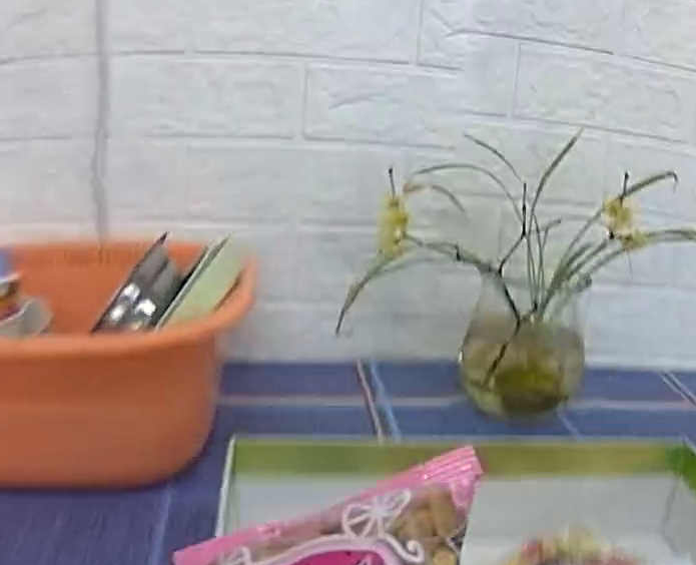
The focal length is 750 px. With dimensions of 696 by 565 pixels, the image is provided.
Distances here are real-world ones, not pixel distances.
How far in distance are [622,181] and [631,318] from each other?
0.141 m

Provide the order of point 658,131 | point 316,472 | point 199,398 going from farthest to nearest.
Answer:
point 658,131, point 199,398, point 316,472

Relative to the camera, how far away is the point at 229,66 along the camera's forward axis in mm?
626

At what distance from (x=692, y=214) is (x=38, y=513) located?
644 mm

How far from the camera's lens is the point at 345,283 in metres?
0.686

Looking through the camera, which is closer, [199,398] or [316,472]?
[316,472]

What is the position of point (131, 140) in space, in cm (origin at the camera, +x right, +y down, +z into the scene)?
(-18.9, -12.9, 63.4)

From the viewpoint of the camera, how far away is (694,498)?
15.62 inches

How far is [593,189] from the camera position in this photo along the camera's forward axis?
26.89 inches

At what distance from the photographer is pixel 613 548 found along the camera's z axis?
41.8cm

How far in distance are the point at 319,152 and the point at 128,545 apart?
0.379m

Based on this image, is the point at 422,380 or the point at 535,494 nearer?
the point at 535,494

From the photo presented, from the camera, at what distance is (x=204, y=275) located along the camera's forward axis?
0.464m

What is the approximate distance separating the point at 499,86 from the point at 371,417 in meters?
0.315

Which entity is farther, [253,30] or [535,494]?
[253,30]

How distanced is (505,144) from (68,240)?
401mm

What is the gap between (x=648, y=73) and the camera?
657 mm

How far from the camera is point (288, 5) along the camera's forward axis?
2.020 ft

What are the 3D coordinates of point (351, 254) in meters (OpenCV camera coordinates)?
(0.003, -0.025, 0.679)

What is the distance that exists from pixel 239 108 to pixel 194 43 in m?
0.071

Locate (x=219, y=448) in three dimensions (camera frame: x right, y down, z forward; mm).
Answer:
(-93, 118, 524)

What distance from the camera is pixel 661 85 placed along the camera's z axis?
2.168 ft

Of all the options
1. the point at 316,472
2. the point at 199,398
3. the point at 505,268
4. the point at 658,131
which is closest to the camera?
the point at 316,472
